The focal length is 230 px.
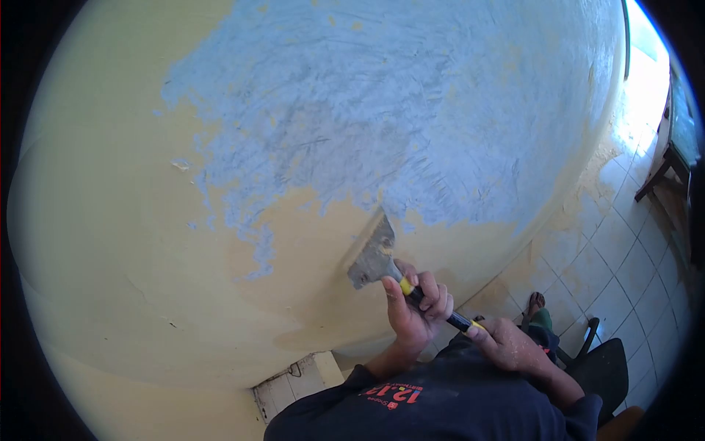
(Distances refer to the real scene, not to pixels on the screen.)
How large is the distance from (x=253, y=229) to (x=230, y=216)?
0.027 m

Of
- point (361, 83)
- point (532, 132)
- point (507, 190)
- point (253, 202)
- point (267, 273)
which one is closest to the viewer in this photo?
point (361, 83)

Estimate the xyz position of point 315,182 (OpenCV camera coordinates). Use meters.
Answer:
(-0.039, -0.028, 0.190)

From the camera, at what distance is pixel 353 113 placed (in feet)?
0.528

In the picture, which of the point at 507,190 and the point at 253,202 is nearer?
the point at 253,202

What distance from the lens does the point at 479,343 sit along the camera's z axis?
242mm

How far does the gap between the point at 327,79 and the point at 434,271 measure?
45.4 cm

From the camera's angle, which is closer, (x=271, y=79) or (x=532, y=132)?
(x=271, y=79)

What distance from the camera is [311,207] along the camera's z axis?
0.208m

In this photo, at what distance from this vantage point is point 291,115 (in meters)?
0.141

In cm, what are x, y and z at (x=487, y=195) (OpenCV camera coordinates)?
(22.1, -3.4, 35.0)

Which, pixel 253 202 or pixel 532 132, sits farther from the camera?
pixel 532 132

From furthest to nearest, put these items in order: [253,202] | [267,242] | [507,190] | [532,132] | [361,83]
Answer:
1. [507,190]
2. [532,132]
3. [267,242]
4. [253,202]
5. [361,83]

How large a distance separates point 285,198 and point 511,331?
0.336m

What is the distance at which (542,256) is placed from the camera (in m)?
1.051

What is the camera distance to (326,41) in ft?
0.375

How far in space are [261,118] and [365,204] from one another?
138 millimetres

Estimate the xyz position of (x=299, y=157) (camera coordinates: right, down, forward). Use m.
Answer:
(-0.048, -0.045, 0.167)

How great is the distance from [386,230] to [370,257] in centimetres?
4.0

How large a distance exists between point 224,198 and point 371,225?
0.160 metres

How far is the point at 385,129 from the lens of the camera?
0.600 ft

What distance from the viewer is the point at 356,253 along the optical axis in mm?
274

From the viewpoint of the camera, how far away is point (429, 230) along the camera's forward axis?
1.111 ft
